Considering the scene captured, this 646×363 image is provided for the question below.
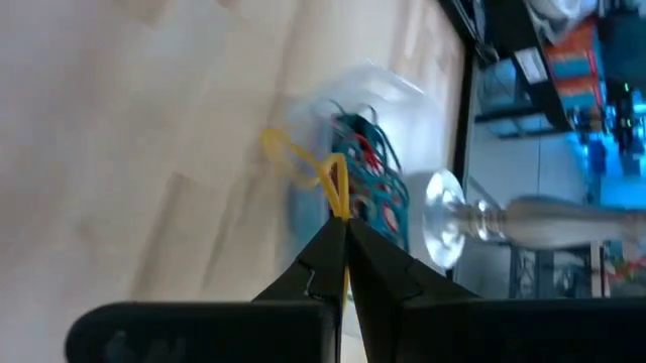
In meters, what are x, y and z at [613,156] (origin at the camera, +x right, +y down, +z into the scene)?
(3.409, -0.266, 3.779)

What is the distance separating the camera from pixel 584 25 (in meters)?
1.266

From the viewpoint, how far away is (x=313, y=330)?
3.4cm

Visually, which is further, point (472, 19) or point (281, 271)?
point (472, 19)

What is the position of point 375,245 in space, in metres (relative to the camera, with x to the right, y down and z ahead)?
(0.014, 0.017, 0.084)

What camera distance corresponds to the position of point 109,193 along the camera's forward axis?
183 millimetres

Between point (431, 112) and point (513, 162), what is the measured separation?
12.057 feet

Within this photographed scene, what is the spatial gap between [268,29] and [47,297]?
232 millimetres

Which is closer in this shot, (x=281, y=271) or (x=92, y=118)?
(x=92, y=118)

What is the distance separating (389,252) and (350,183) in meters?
0.198

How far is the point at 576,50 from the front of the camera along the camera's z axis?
1238 millimetres

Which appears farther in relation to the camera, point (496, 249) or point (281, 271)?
point (496, 249)

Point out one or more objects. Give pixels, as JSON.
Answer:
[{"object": "yellow rubber band", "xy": [333, 174]}]

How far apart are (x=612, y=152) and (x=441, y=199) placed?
4.690 meters

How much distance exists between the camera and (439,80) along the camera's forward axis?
1.673ft

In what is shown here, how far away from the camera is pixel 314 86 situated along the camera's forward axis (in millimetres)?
307

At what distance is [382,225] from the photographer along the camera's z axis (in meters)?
0.276

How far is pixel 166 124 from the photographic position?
0.207m
